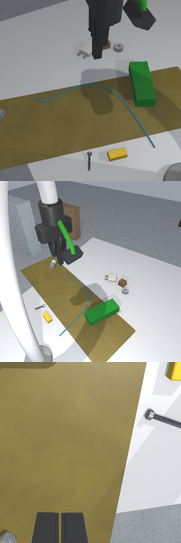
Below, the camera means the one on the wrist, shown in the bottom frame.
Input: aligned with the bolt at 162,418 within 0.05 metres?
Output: nope
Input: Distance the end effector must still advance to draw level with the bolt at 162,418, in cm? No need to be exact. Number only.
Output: 22
